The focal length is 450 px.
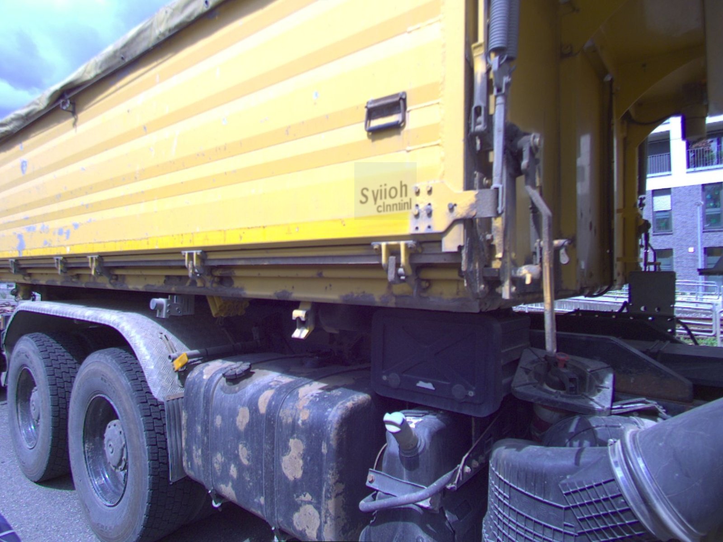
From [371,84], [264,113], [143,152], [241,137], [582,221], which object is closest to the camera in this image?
[371,84]

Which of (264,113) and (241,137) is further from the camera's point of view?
(241,137)

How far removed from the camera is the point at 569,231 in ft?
3.96

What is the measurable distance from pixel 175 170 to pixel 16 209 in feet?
7.73

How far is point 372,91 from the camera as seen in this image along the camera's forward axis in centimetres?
133

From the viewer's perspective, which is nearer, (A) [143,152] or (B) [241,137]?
(A) [143,152]

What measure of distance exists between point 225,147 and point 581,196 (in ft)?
4.53

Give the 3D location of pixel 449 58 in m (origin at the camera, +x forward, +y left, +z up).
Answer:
(1.10, -0.21, 0.49)

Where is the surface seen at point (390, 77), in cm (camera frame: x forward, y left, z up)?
(108, -7, 45)

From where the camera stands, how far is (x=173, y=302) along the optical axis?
2.66m

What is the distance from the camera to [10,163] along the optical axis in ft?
10.4

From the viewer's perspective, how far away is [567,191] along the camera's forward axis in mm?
1261

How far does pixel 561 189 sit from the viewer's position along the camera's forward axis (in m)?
1.28

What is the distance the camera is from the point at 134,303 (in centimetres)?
268

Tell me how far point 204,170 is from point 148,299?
52.8 inches

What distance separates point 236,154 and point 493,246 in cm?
123

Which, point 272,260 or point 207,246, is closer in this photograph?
point 272,260

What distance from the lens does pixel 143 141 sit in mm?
1833

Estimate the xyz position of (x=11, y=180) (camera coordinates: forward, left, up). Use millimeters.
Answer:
(3195, 2641, 662)

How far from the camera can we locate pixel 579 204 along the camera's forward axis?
1.26m

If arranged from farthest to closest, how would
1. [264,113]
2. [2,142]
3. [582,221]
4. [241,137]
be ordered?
[2,142]
[241,137]
[264,113]
[582,221]

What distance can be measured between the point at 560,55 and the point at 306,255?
913mm

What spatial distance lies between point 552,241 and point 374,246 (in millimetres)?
536
